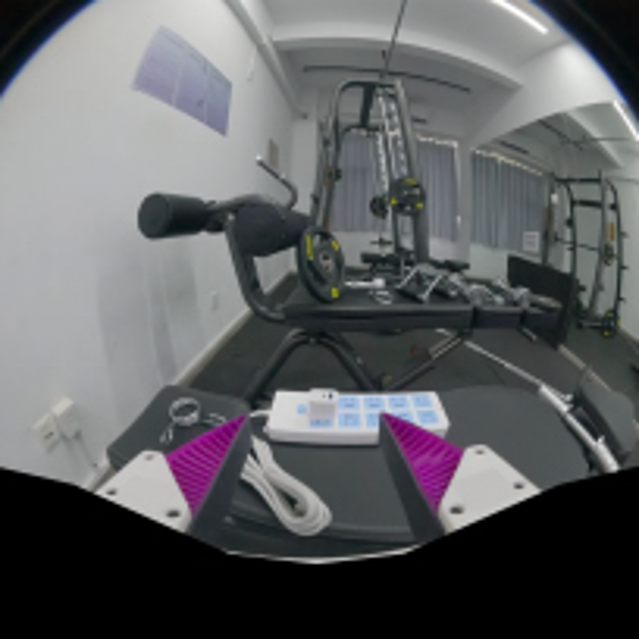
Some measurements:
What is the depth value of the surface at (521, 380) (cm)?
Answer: 144 cm.
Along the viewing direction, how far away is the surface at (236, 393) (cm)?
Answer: 138 cm.
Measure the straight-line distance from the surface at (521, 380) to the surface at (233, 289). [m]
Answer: 2.21 m.
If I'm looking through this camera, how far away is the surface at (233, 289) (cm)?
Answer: 203 cm.
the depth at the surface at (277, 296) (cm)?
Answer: 312 cm.
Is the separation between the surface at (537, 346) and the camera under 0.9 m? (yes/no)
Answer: No.
